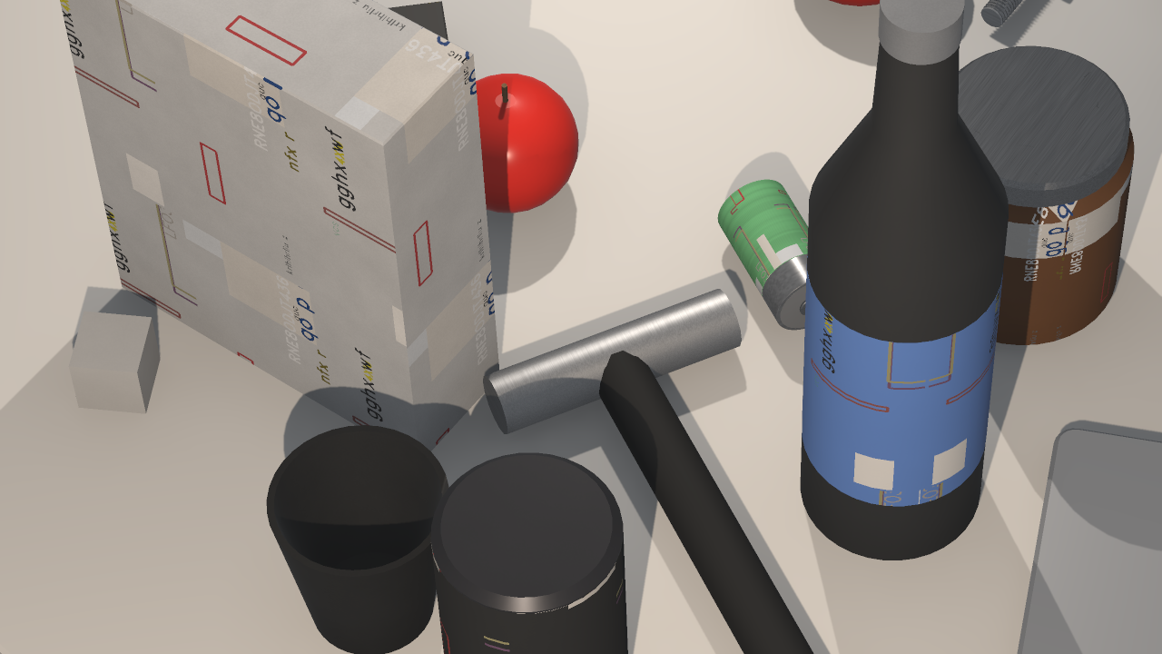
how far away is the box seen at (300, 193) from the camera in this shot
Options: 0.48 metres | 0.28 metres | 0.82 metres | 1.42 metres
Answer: 1.42 metres
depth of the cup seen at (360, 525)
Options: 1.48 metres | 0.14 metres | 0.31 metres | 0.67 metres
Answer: 1.48 metres
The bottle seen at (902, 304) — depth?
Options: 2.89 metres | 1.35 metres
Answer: 1.35 metres
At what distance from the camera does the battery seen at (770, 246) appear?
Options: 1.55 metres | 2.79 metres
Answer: 1.55 metres
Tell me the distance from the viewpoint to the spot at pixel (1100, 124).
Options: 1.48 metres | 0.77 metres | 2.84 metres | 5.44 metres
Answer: 1.48 metres
